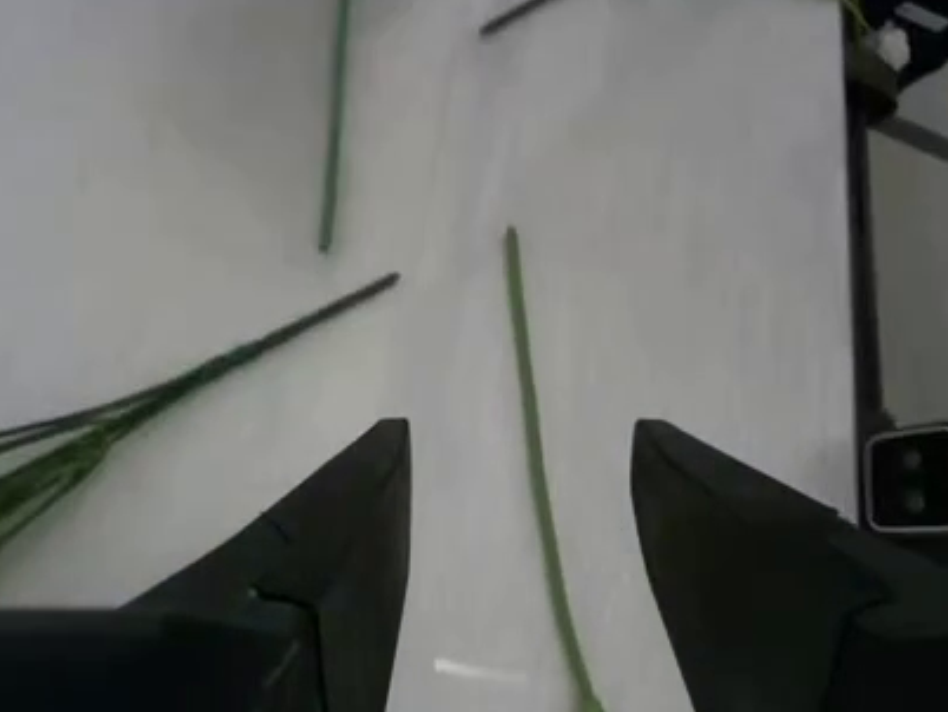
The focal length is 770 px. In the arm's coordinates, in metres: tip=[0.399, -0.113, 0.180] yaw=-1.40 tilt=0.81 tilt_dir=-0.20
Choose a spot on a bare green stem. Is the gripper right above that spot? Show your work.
Bare green stem: at (536, 460)
Where the gripper would land: (307, 566)
Gap right in the picture ≈ 0.085 m
Gap up in the picture ≈ 0.041 m
Picture right, in the arm's axes = (cos(yaw), sin(yaw)) = (cos(-1.40), sin(-1.40)) = (0.170, -0.985)
Picture up, in the arm's axes = (-sin(yaw), cos(yaw)) = (0.985, 0.170)
Move = gap right × picture right + gap up × picture up = 0.085 × (0.170, -0.985) + 0.041 × (0.985, 0.170) = (0.055, -0.077) m
Goal = tip + move = (0.399, -0.113) + (0.055, -0.077) = (0.454, -0.190) m
Distance to move = √(0.055² + (-0.077)²) = 0.095 m
Lined up (within 0.02 m)? 0.095 ≥ 0.02, so no
